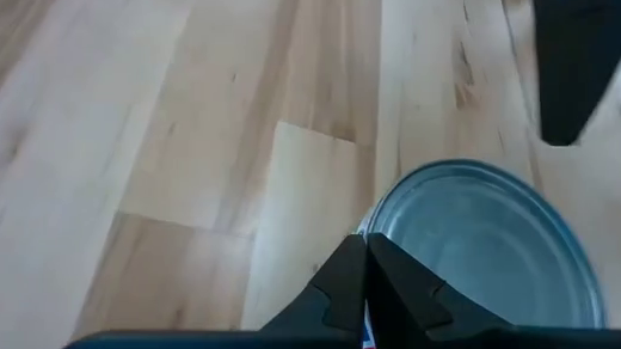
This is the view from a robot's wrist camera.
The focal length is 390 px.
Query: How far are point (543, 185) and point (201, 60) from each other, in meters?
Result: 0.166
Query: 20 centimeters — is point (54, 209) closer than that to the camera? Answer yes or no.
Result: Yes.
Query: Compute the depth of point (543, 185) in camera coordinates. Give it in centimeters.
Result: 18.2
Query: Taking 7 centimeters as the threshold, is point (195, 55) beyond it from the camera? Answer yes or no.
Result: Yes.
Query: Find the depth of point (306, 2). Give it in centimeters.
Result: 18.0
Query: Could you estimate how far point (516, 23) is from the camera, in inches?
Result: 9.1
